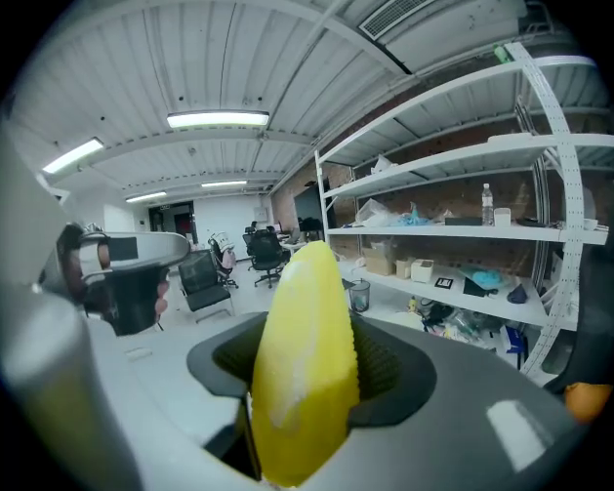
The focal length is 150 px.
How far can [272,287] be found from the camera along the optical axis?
8.664ft

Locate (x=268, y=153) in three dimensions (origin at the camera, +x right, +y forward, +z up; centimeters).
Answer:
(-85.8, 289.0, 203.9)

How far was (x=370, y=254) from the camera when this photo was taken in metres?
1.19

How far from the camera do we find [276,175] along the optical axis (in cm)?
400.1

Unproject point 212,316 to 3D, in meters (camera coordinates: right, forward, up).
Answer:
(-1.331, 1.747, -1.003)

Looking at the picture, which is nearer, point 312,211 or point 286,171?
point 312,211

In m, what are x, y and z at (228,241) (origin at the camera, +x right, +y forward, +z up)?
(-1.455, 2.551, 0.069)

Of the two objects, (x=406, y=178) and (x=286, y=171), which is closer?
(x=406, y=178)

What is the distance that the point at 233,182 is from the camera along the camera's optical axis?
3334 mm

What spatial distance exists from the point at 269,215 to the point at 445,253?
529.7 cm

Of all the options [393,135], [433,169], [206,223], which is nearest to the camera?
[433,169]

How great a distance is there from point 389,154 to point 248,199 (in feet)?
16.15

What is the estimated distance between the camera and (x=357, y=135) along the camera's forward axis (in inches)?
38.59

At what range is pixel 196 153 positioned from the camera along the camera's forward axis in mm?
2198

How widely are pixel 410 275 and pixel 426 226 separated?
437 millimetres

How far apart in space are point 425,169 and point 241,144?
2.94m

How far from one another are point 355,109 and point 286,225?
344.4cm

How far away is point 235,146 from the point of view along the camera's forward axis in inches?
92.87

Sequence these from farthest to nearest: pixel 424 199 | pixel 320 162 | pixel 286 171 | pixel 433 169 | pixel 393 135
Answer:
pixel 286 171 → pixel 320 162 → pixel 424 199 → pixel 393 135 → pixel 433 169

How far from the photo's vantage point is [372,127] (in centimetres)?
84.6

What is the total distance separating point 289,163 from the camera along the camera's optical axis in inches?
138.61

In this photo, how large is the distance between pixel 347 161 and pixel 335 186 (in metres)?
0.63
